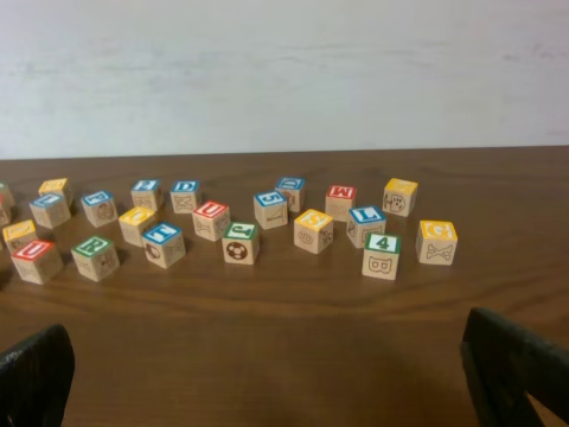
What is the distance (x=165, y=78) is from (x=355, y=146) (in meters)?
0.31

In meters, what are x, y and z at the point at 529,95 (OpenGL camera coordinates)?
(0.348, 0.168, -0.568)

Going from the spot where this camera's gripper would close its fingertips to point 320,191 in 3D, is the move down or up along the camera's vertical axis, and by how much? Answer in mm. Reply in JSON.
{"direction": "up", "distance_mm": 63}

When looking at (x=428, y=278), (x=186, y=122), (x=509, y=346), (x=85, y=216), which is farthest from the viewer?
(x=186, y=122)

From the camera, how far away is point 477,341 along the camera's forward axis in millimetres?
91

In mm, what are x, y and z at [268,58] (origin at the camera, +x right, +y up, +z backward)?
(-23, 221, -547)

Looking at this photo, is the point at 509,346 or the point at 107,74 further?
the point at 107,74

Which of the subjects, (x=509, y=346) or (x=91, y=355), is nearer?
(x=509, y=346)

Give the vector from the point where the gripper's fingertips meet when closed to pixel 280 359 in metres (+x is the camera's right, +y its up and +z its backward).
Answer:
(0.003, -0.075, -0.193)

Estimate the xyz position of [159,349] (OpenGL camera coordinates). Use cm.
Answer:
(-9.8, -10.7, -29.6)

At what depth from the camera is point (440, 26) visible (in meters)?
0.52

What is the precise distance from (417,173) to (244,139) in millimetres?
264

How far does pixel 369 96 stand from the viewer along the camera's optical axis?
57.3 cm

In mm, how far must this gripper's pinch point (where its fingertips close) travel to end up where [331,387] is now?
197

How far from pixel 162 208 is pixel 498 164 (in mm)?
465

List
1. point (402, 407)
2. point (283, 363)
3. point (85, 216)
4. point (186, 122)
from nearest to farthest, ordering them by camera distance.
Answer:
point (402, 407)
point (283, 363)
point (85, 216)
point (186, 122)

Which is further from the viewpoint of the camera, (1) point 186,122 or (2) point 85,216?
(1) point 186,122

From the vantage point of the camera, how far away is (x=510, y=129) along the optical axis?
0.59 meters

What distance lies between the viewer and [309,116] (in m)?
0.59

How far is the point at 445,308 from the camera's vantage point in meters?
0.33

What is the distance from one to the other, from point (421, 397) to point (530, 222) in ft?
0.89

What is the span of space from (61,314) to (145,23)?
409 millimetres

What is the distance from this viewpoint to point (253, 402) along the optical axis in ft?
0.85

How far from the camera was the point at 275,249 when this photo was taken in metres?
0.40

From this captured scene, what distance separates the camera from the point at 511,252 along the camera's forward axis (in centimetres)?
39.2

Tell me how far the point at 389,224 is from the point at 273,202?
0.13 m

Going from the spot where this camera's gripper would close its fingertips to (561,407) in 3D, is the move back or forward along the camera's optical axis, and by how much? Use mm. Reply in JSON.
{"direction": "back", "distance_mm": 27}
